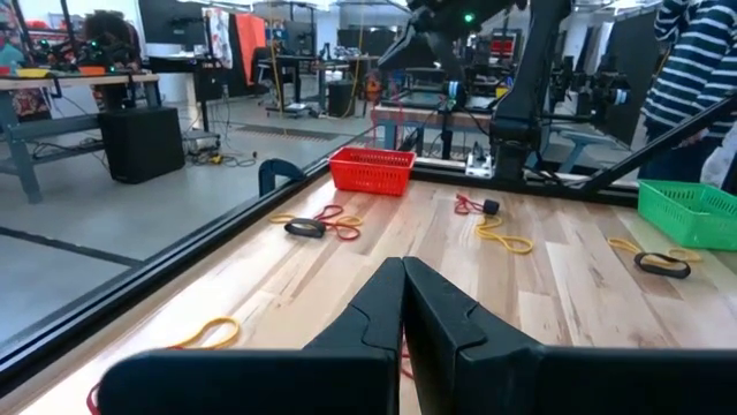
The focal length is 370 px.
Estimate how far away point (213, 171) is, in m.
3.55
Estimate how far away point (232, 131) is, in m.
4.99
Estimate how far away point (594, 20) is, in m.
4.31
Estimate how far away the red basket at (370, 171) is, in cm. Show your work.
True size: about 13.9 cm
Edges: (331, 166), (409, 174)
Size in the image = sqrt((409 - 331)^2 + (174 - 166)^2) = 78 px
Distance from the camera = focal length * true size / size in the image = 370 * 13.9 / 78 = 65.9 cm
